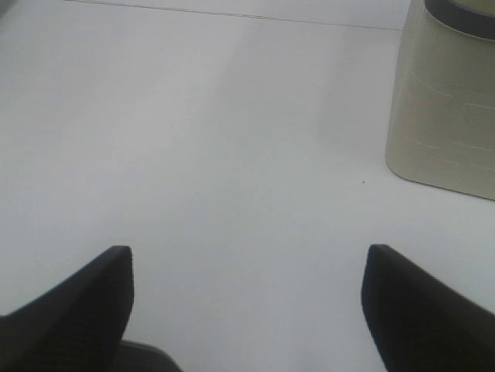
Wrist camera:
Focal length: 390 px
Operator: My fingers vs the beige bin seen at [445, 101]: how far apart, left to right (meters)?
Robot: Right 0.192 m
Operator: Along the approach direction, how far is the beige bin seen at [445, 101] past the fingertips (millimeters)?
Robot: Roughly 263 mm
